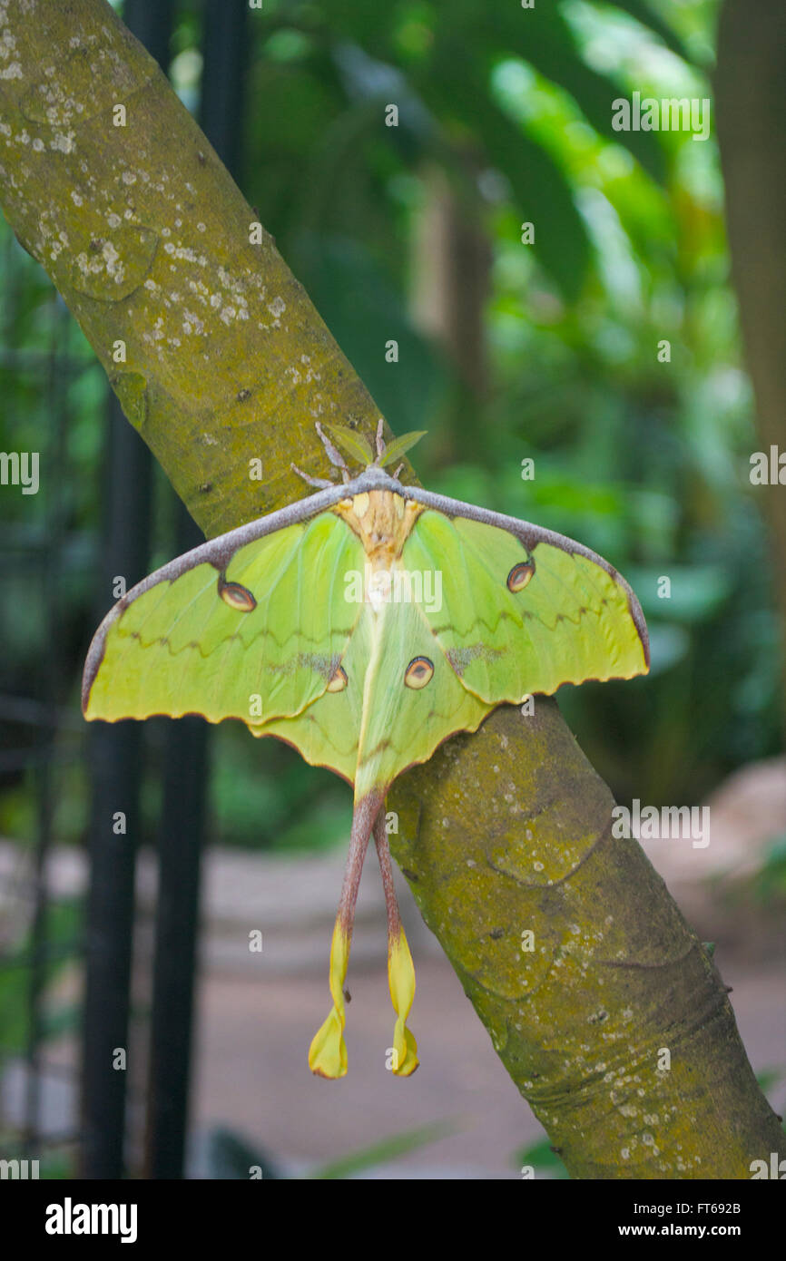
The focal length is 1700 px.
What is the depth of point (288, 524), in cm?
36.0
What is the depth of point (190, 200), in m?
0.363
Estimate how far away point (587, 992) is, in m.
0.362
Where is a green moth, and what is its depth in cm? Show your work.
Position in the image: (365, 650)
Opposite edges: (87, 715), (617, 574)
Size in pixels = sqrt((617 - 87)^2 + (715 - 574)^2) = 548 px
Physical size: about 11.7 cm
Depth = focal length * physical size / size in pixels = 1700 * 11.7 / 548 = 36.3 cm
